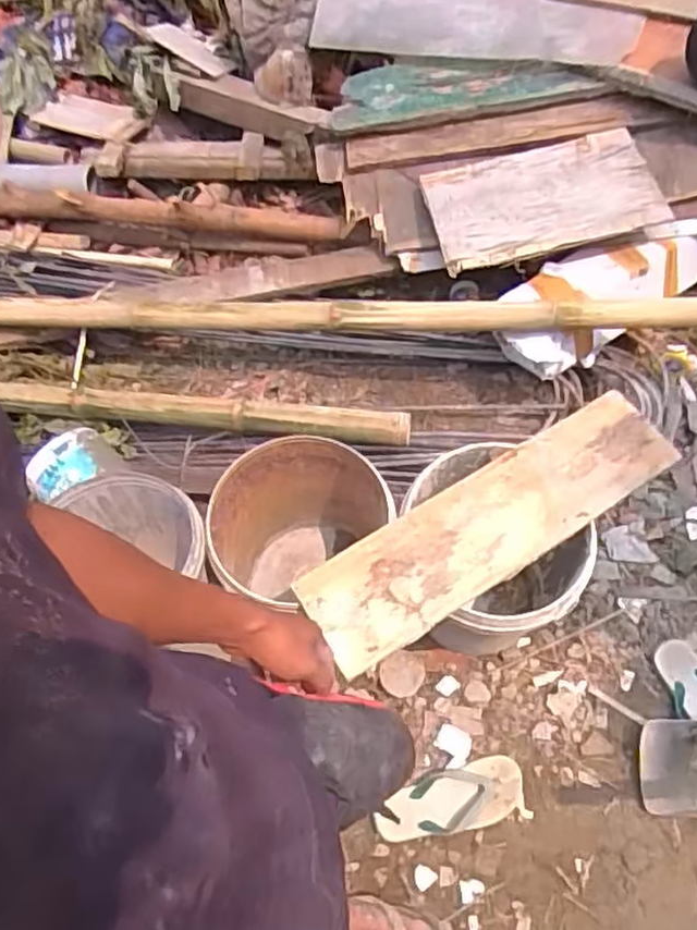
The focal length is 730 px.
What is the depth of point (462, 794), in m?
1.274
